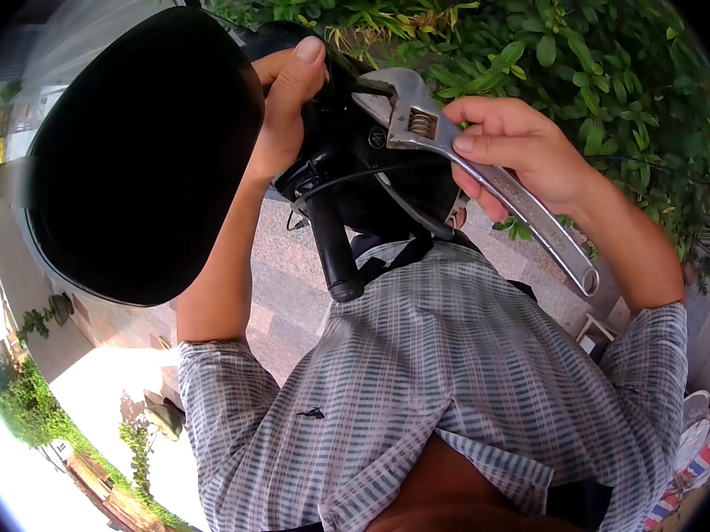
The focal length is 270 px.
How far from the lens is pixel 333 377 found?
0.236 metres

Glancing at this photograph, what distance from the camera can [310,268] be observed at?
1.525 meters

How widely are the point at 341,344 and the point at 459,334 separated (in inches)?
4.78

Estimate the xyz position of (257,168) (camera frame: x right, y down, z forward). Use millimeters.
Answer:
(-71, -72, 183)

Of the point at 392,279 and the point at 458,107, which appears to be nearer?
the point at 458,107

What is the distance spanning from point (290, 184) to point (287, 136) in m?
0.133

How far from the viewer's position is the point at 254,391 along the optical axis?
25.6cm

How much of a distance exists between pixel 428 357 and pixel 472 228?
4.056 feet

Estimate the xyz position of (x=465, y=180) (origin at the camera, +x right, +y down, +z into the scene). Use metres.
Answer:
(0.090, -0.070, 0.202)

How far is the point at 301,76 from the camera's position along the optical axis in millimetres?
137

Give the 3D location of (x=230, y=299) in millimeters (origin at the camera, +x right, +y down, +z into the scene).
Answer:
(-131, 35, 266)

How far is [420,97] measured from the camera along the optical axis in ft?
0.610

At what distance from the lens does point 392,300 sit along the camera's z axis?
0.325 meters

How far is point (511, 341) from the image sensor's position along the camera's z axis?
0.227 meters

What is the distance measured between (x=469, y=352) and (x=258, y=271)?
5.139ft

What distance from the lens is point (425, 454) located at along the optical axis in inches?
5.99

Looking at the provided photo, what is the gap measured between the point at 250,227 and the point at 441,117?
0.650ft

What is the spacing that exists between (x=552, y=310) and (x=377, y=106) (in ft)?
5.910

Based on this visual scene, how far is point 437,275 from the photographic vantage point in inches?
13.33
